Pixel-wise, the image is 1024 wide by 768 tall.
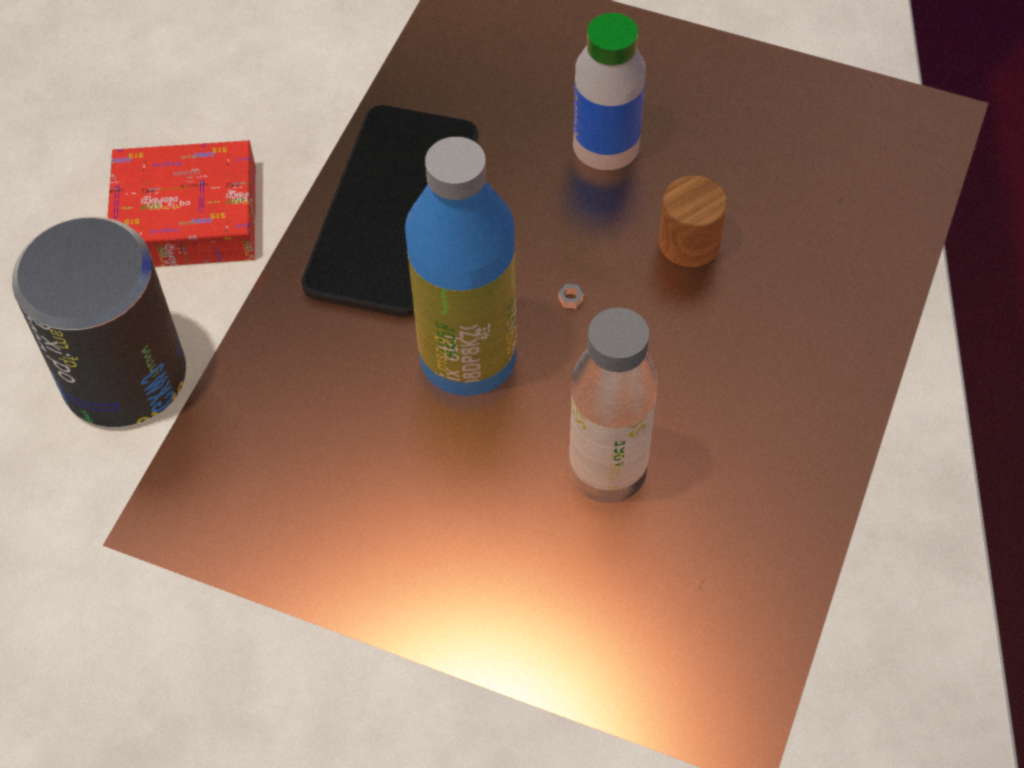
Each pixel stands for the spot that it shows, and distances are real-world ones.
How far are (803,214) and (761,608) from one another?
0.887ft

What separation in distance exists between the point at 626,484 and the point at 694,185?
0.196m

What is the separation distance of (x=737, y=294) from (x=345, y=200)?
9.83 inches

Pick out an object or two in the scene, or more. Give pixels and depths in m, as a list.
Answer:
- box (187, 200): 0.987 m
- bottle (462, 272): 0.838 m

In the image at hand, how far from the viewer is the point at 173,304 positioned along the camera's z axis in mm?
979

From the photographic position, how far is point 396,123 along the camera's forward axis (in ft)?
3.417

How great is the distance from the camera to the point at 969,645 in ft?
2.812

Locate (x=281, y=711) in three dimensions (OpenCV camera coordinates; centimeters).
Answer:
(-12.0, 17.1, 84.2)

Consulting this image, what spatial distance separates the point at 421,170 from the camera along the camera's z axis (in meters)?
1.021

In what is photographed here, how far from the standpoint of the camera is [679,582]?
878mm

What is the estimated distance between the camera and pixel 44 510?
2.974 feet

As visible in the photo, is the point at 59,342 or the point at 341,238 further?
the point at 341,238

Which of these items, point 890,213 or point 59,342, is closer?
point 59,342

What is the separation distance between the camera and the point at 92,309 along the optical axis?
2.770ft

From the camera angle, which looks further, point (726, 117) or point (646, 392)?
point (726, 117)

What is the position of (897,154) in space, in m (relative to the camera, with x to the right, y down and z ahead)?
(0.246, -0.147, 1.033)

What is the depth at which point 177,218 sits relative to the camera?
98.0 cm

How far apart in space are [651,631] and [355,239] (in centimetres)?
30.8
